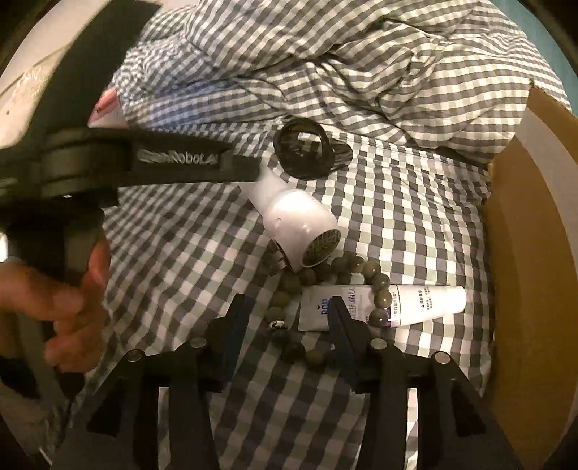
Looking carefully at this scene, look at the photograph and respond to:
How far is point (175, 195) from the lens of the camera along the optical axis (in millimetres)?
211

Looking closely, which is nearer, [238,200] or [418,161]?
[238,200]

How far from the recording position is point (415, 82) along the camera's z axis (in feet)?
0.551

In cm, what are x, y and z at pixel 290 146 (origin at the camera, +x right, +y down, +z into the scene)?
(0.2, -9.4, 20.4)

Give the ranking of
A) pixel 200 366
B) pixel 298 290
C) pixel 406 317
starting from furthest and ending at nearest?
pixel 298 290
pixel 406 317
pixel 200 366

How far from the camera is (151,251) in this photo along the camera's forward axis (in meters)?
0.167

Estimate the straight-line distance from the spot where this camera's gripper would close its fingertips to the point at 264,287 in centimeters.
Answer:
2.7

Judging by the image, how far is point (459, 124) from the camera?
0.542 ft

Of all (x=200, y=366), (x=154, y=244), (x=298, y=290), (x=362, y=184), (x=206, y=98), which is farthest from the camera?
(x=206, y=98)

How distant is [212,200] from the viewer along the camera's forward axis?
0.202 m

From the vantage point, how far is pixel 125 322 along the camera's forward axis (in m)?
0.128

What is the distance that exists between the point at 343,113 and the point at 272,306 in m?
0.251

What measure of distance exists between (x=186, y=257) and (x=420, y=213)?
0.203 meters

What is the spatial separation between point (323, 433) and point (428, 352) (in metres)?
0.082

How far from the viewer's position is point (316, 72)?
233mm

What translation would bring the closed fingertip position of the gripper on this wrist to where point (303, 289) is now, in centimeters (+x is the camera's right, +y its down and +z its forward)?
(0.9, -0.6, 1.6)

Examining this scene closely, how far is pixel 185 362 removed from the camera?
0.203 feet

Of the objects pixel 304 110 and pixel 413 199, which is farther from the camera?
pixel 304 110

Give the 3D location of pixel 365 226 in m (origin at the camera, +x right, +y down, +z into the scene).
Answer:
(0.061, -0.013, 0.172)

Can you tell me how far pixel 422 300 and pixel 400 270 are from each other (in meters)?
0.032

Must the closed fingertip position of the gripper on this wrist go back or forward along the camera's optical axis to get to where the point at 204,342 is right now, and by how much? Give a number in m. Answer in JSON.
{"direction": "back", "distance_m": 0.057}

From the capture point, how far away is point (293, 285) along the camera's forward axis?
147 millimetres

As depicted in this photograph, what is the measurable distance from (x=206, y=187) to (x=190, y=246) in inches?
2.94

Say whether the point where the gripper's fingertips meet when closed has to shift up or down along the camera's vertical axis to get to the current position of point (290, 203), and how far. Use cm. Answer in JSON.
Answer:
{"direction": "up", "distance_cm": 6.1}

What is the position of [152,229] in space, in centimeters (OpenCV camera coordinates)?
(-13.0, -1.3, 18.4)

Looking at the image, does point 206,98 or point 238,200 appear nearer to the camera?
point 238,200

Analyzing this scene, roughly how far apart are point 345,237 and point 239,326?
4.29 inches
